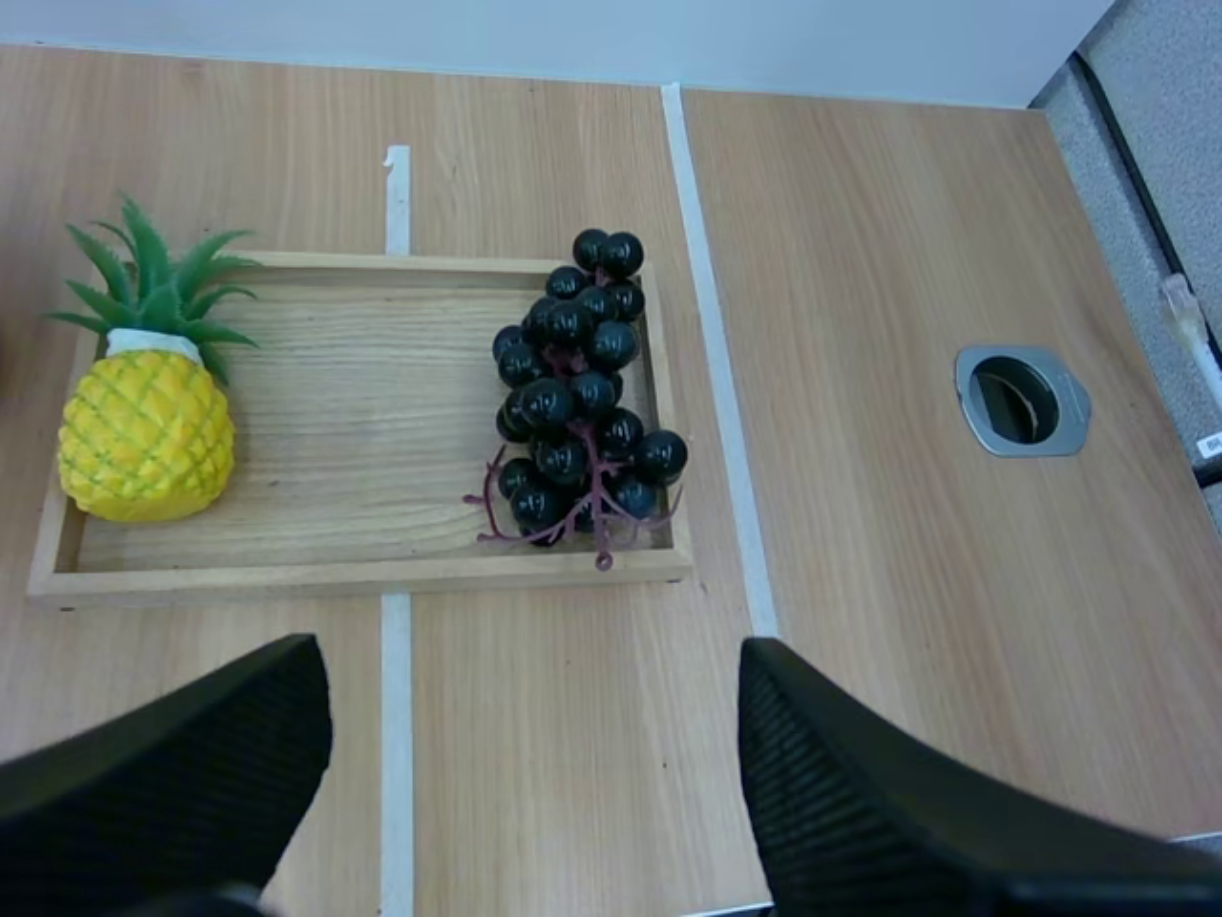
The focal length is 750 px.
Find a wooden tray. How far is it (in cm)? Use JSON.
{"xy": [367, 400], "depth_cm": 34.6}
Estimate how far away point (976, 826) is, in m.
0.06
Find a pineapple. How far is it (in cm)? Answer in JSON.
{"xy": [146, 434], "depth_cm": 26.6}
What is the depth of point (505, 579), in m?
0.32
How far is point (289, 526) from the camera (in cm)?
32.0
